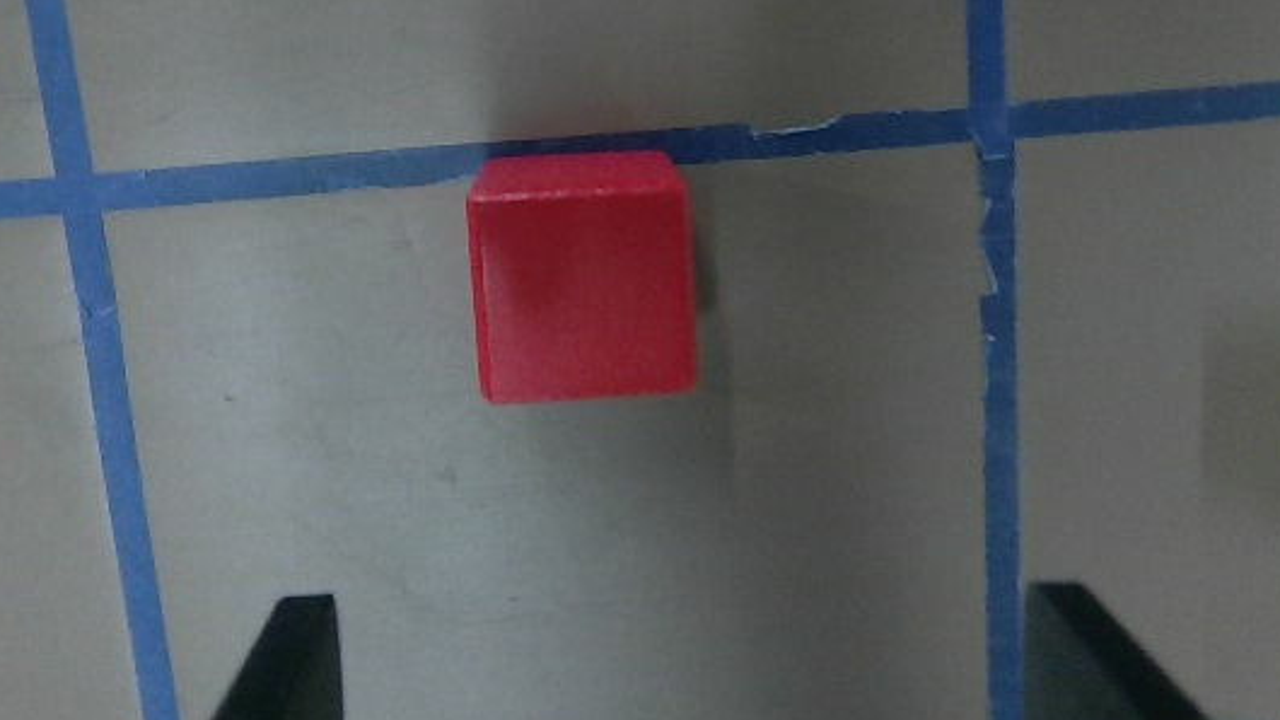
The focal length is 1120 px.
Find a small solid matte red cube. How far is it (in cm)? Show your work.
Pixel: (583, 237)
Edges: (473, 282), (690, 269)
Apparent span = sqrt((690 - 473)^2 + (282 - 269)^2) = 217 px
True span: about 4.8 cm
Depth = focal length * true span / apparent span = 1120 * 4.8 / 217 = 24.8 cm
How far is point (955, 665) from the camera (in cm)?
32.0
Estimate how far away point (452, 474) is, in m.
0.307
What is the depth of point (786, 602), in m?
0.316
